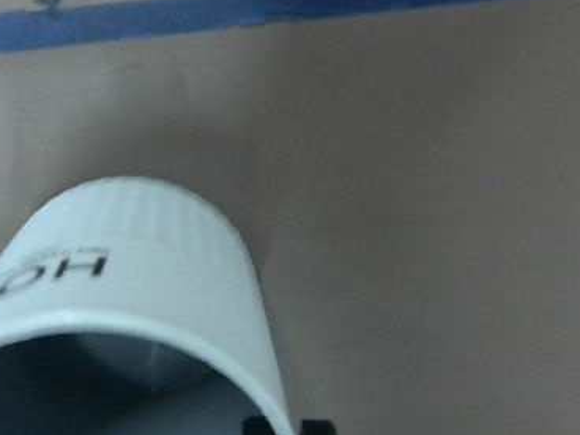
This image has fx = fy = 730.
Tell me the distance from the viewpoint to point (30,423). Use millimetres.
The camera is 196 mm from point (30,423).
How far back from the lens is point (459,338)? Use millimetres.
247 mm.
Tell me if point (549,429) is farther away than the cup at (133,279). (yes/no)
Yes.
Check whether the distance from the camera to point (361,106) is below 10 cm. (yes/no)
No.
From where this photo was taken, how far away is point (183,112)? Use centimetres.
Looks like 20.9 cm.
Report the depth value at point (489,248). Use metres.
That's 0.237 m.
